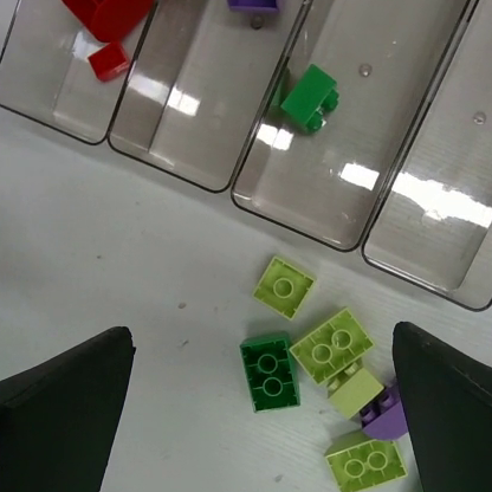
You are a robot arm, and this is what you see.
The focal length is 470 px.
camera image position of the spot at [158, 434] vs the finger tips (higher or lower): lower
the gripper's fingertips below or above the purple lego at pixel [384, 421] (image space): above
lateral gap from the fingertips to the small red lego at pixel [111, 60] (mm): 104 to the left
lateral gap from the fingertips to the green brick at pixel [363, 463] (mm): 62 to the right
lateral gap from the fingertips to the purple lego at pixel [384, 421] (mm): 73 to the right
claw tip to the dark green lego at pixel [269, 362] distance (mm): 169
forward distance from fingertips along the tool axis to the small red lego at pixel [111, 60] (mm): 227
